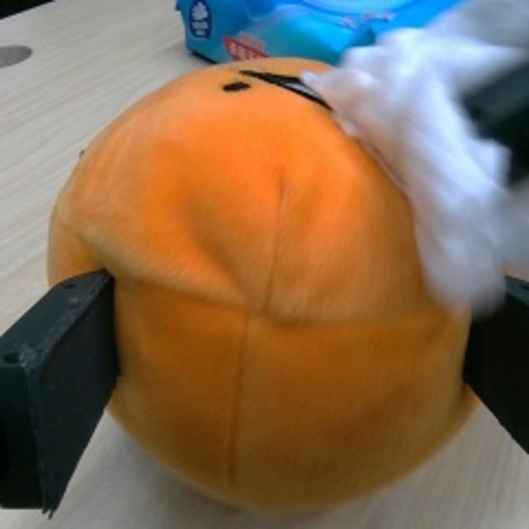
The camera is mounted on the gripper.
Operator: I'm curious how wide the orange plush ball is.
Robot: 5.7cm
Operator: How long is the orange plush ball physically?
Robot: 8.3cm
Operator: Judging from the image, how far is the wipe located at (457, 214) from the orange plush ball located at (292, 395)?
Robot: 4.1cm
